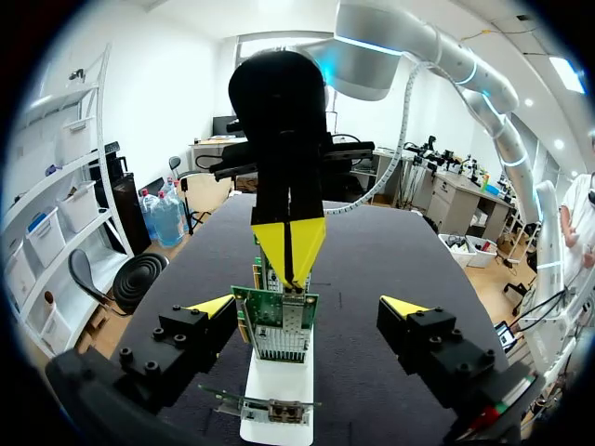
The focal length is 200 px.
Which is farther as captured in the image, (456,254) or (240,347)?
(456,254)

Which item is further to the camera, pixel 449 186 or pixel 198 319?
pixel 449 186

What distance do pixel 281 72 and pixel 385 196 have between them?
3030 mm

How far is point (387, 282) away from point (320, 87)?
13.62 inches

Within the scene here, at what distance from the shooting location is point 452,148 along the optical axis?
224.3 cm

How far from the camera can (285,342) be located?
161 millimetres

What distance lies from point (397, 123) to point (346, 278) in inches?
113.67

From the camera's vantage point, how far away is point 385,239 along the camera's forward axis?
1.578ft

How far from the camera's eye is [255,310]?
0.142 meters

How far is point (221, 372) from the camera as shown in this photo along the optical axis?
0.181m

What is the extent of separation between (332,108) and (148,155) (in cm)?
251.2

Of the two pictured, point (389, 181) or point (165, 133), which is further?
point (389, 181)

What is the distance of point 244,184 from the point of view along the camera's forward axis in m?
2.984

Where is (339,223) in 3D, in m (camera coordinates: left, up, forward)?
(-0.091, 0.011, 0.533)

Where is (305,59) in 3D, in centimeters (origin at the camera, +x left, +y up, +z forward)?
(0.1, 10.7, 9.0)

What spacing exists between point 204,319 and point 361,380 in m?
0.228

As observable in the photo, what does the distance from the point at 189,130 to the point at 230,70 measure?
1.266m

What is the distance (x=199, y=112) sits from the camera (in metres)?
2.250

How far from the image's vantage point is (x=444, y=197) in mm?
1566

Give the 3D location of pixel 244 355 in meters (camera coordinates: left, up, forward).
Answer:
(0.083, -0.170, 0.209)

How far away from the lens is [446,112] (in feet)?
6.620

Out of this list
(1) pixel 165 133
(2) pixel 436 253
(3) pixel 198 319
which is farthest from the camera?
(1) pixel 165 133

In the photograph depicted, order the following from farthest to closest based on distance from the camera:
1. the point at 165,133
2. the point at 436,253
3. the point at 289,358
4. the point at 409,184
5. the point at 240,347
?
1. the point at 409,184
2. the point at 165,133
3. the point at 436,253
4. the point at 240,347
5. the point at 289,358
